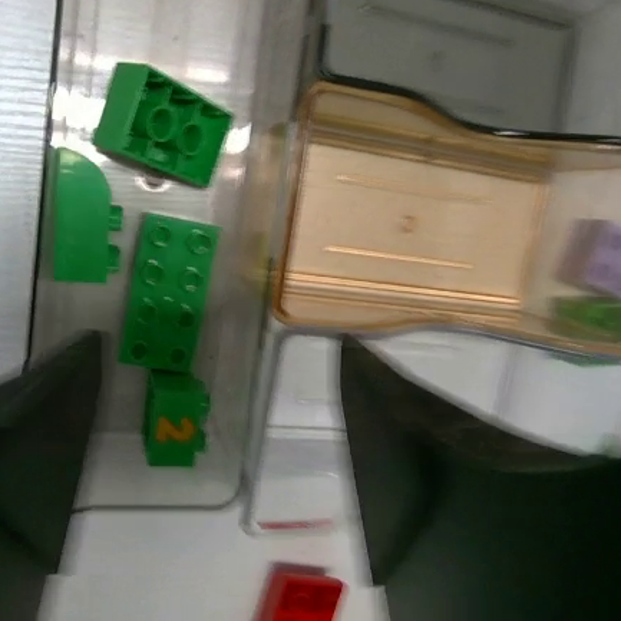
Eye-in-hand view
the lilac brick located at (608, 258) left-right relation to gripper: Right
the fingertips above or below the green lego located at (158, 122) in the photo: Below
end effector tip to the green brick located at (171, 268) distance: 3.5 inches
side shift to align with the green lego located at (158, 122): Left: 1.0 inches
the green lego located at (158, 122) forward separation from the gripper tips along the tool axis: 3.9 inches
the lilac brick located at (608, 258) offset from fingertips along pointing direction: 3.2 inches
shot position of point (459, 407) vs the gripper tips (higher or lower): Lower
